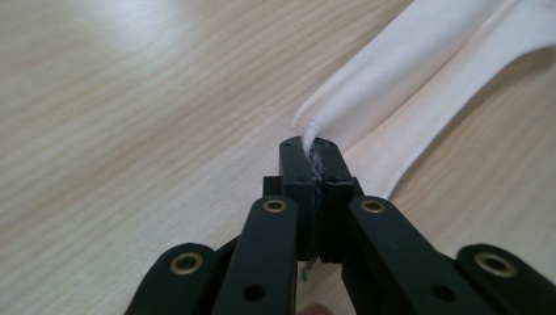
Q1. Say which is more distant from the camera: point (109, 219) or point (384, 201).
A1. Point (109, 219)

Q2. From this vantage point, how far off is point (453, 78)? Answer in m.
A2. 0.140 m

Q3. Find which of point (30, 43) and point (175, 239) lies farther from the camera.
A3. Point (30, 43)

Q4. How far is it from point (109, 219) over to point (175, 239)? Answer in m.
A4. 0.027 m

